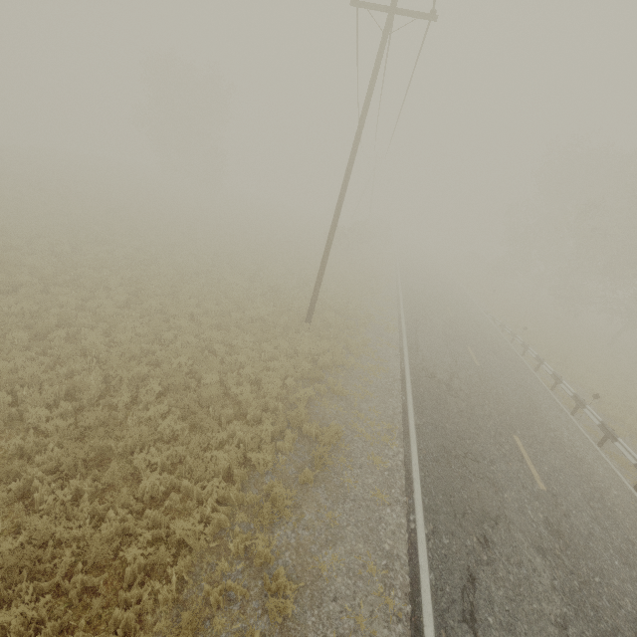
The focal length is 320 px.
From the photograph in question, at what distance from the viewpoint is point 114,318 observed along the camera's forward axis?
35.9 ft

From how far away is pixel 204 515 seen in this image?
6.01 m

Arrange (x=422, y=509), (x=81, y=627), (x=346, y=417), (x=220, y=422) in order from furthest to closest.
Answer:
(x=346, y=417) → (x=220, y=422) → (x=422, y=509) → (x=81, y=627)

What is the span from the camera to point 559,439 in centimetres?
1148

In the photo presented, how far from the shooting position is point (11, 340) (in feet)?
27.5

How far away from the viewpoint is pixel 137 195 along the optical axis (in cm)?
3100

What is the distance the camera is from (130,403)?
26.9 feet

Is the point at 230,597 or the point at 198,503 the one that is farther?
the point at 198,503

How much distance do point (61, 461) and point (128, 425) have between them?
166cm

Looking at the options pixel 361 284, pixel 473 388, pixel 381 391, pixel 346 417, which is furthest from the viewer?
pixel 361 284

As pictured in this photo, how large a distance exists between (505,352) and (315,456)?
15.7 metres

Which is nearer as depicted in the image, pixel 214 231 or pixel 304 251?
pixel 214 231

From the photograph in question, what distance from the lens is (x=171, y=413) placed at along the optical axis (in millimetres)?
8047

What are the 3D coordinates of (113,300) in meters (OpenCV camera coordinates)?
(-7.67, -0.69, 11.95)

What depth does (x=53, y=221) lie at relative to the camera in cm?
1789

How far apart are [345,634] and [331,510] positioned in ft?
6.66

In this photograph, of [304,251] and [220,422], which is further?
[304,251]

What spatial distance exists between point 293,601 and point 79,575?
10.3 feet

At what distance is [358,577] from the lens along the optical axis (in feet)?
18.9
